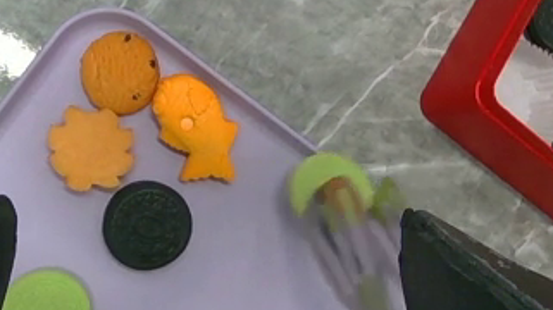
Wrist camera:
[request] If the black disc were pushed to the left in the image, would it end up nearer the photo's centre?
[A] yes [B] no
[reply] B
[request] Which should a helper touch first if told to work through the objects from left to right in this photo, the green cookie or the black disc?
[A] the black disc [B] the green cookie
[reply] A
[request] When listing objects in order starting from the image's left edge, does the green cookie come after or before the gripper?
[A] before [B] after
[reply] B
